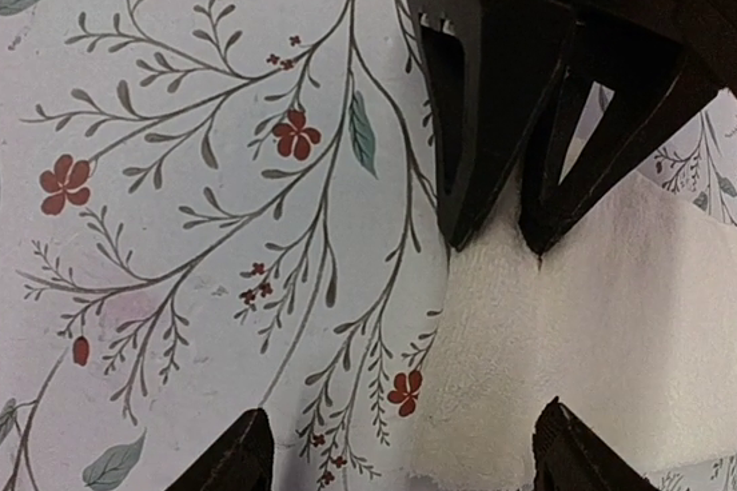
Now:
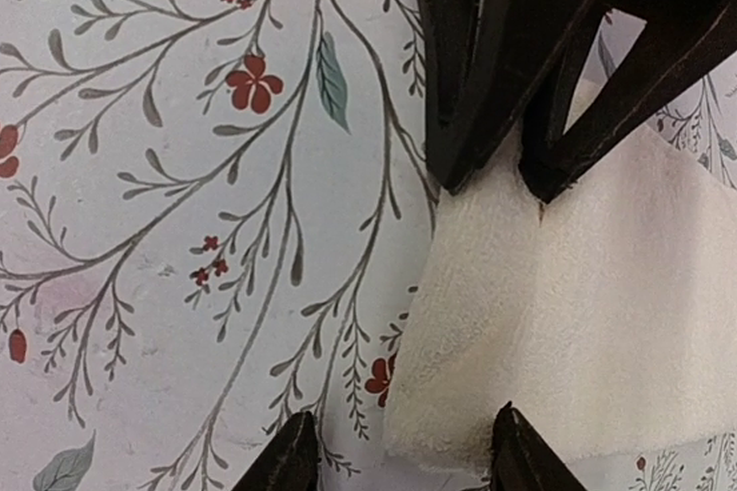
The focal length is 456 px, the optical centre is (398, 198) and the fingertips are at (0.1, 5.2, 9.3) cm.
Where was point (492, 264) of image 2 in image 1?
[500, 309]
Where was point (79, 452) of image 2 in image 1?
[129, 448]
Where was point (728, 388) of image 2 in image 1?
[728, 414]
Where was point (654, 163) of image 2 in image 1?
[647, 207]
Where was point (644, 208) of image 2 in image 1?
[638, 250]
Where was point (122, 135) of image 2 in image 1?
[183, 174]
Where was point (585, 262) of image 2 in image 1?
[582, 303]
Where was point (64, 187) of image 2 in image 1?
[131, 216]
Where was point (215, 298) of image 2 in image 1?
[260, 315]
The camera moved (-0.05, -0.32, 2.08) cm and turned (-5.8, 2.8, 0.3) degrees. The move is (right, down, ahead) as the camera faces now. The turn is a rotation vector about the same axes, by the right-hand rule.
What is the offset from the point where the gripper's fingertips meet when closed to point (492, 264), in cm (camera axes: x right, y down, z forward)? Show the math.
Same point in image 1: (500, 309)
Lens distortion: small
Corrected for the turn = (500, 309) rotated by (5.8, -2.8, -0.3) degrees = (476, 260)
Shift in x = 476 - 492 = -16 px
Pixels from centre = 476 - 398 = 78 px
Depth = (focal length · move right - pixels from centre · move ahead) / shift = (456 · (-0.05) - 78 · 2.08) / (-16) = (-22.8 - 162.24) / (-16) = -185.04 / (-16) = 11.6 cm
Right of the camera = (x - centre x) · depth / focal length = (492 - 398) · 11.6 / 456 = 2.4 cm
Down from the camera = (y - centre y) · depth / focal length = (264 - 198) · 11.6 / 456 = 1.7 cm
Offset = (right, down, depth) - fingertips = (2.4, 1.7, 11.6) - (0.1, 5.2, 9.3) = (2.3, -3.5, 2.3) cm
Between the fingers? no
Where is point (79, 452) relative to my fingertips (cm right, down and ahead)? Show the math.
Same point in image 1: (129, 448)
Lens distortion: too large to triangulate
Depth ≈ 8.3 cm
Right of the camera ≈ -8.1 cm
Down from the camera ≈ 6.5 cm
Offset = (right, down, depth) - fingertips = (-8.1, 6.5, 8.3) - (0.1, 5.2, 9.3) = (-8.2, 1.3, -1.0) cm
Between the fingers? no
